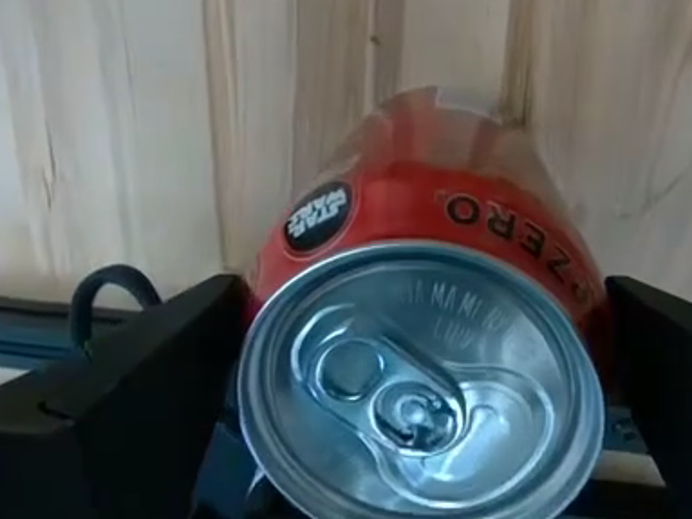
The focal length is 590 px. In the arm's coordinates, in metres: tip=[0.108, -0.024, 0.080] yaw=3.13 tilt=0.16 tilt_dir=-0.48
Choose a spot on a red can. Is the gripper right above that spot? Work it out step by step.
Red can: pixel (421, 346)
Going straight down, the gripper lands at: (444, 183)
Offset right in the picture ≈ 0.001 m
Offset up in the picture ≈ 0.008 m, after correcting for the viewing angle (in raw pixels, the point is below the landing spot)
Picture right, in the arm's axes = (cos(yaw), sin(yaw)) = (cos(3.13), sin(3.13)) = (-1.000, 0.012)
Picture up, in the arm's axes = (-sin(yaw), cos(yaw)) = (-0.012, -1.000)
Move = offset right · picture right + offset up · picture up = 0.001 · (-1.000, 0.012) + 0.008 · (-0.012, -1.000) = (-0.001, -0.008) m
Target = tip + move = (0.108, -0.024) + (-0.001, -0.008) = (0.107, -0.032) m
Length of the move = √((-0.001)² + (-0.008)²) = 0.008 m
Lined up (within 0.02 m)? 0.008 < 0.02, so yes
